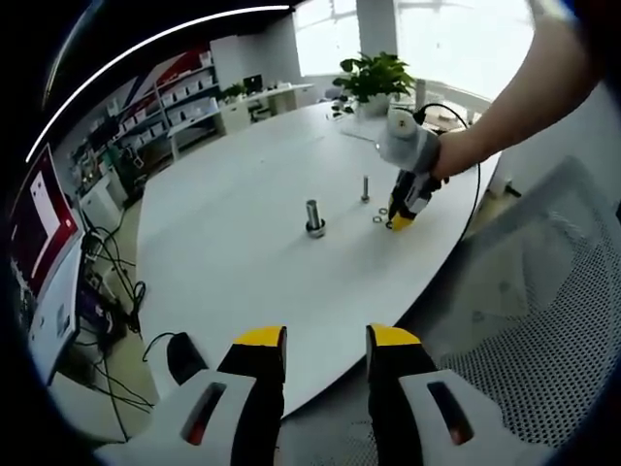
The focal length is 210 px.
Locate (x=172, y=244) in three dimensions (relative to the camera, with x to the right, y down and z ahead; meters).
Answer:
(-0.373, 0.020, 0.407)

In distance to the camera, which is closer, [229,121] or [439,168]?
[439,168]

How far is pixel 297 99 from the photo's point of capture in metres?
2.797

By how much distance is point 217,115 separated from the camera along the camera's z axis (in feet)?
7.899

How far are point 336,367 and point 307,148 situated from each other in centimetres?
64.3

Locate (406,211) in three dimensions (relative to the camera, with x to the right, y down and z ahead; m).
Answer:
(0.133, -0.040, 0.310)

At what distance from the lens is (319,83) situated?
322.6 centimetres

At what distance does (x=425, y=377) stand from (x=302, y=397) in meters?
0.213

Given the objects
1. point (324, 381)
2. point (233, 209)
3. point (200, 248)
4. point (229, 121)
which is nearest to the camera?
point (324, 381)

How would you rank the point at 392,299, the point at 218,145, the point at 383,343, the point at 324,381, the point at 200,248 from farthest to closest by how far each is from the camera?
1. the point at 218,145
2. the point at 200,248
3. the point at 392,299
4. the point at 324,381
5. the point at 383,343

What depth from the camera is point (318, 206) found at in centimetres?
43.0

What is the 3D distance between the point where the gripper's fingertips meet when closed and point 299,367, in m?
0.155

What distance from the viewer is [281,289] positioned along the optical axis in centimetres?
30.5

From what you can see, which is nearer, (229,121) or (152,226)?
(152,226)

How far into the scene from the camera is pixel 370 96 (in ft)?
2.675

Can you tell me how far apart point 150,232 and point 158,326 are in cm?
33.8

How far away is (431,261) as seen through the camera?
0.306 meters

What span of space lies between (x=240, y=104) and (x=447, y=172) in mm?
3131

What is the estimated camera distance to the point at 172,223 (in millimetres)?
465

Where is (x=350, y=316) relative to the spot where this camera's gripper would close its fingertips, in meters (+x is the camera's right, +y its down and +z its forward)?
(0.040, 0.060, 0.140)

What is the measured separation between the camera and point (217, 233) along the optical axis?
41.0cm

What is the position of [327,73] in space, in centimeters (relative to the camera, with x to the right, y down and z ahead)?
(7.8, -302.4, 294.0)

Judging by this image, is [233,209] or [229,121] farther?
[229,121]

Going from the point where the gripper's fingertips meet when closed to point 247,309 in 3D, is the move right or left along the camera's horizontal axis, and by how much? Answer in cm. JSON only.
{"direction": "left", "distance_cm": 11.3}

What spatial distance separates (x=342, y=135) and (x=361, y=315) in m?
0.666

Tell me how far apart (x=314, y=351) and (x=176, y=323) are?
0.250m

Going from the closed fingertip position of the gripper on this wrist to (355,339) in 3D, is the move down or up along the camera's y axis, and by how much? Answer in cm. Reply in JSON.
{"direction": "down", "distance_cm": 8.4}
